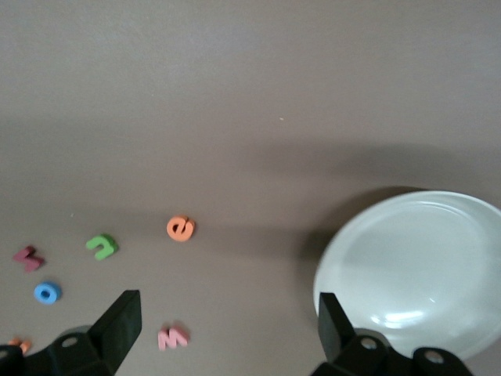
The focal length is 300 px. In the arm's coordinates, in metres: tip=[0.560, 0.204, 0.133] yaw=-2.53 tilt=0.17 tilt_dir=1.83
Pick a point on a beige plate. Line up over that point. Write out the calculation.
Beige plate: pixel (414, 267)
Where the gripper would land: (248, 210)
Gap right in the image: about 0.167 m
Gap up in the image: about -0.060 m
Image right, in the arm's axes = (cos(yaw), sin(yaw)) = (cos(-2.53), sin(-2.53)) = (-0.819, -0.574)
Image up, in the arm's axes = (-sin(yaw), cos(yaw)) = (0.574, -0.819)
Move = gap right * image right + gap up * image up = 0.167 * (-0.819, -0.574) + (-0.060) * (0.574, -0.819) = (-0.171, -0.047) m
New position = tip + move = (0.560, 0.204) + (-0.171, -0.047) = (0.389, 0.157) m
Length of the move = sqrt((-0.171)^2 + (-0.047)^2) = 0.177 m
Lined up already (within 0.02 m)? 0.177 >= 0.02, so no
